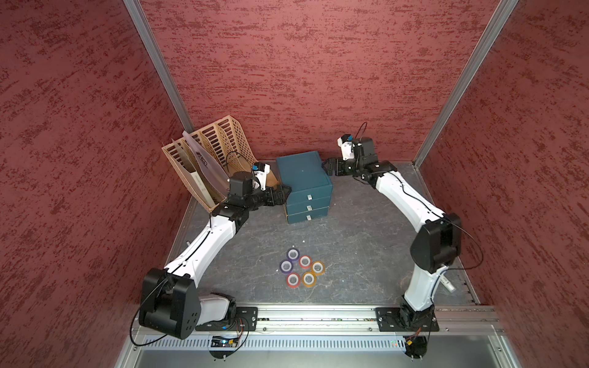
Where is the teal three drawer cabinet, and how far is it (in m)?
(308, 198), 0.850 m
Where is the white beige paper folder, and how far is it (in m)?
(191, 169), 0.786 m
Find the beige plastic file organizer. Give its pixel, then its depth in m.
(206, 162), 1.071 m
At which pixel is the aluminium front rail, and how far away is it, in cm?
(300, 321), 76.8 cm
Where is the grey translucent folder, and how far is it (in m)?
(219, 178), 1.148 m
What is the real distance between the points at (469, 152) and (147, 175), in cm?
125.0
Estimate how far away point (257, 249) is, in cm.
91.8
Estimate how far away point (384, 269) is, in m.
0.869
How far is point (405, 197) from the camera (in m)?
0.554
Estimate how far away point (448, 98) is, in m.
0.973
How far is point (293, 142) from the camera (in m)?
1.173
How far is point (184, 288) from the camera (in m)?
0.403
